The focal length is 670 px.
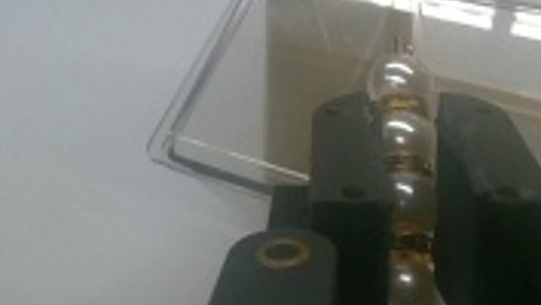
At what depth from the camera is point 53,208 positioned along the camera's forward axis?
306mm

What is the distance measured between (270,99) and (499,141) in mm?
114

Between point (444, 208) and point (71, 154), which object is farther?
point (71, 154)

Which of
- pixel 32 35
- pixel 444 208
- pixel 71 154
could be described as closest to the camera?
pixel 444 208

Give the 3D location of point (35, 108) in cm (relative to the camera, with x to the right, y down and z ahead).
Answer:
(-12.2, -2.3, 36.9)

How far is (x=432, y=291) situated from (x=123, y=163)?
247 mm

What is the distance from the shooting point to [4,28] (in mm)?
440

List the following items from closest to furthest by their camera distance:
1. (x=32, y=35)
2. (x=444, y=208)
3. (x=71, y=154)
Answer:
(x=444, y=208), (x=71, y=154), (x=32, y=35)

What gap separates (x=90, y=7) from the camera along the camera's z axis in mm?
453

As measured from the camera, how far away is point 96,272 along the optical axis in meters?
0.274

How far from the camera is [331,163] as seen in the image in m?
0.090

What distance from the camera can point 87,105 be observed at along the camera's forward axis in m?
0.366

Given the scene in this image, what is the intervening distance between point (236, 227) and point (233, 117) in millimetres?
98

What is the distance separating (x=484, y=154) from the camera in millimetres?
87

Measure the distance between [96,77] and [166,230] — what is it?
0.440ft

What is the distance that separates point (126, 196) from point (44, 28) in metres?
0.178

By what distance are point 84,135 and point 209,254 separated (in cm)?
10.9

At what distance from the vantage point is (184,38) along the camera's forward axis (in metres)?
0.412

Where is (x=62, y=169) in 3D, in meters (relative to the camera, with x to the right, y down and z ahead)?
(-0.096, 0.008, 0.326)

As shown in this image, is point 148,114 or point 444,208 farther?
point 148,114

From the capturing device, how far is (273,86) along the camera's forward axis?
0.201m

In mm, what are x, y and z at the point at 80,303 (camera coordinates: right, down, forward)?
(-71, 57, 263)
